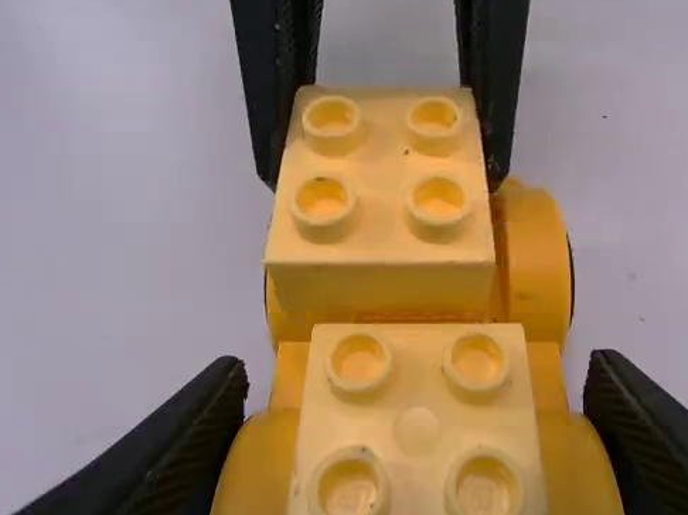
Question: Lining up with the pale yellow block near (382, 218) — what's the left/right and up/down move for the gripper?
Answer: Left: 6mm / up: 32mm

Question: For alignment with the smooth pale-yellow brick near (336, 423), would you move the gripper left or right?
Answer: Left

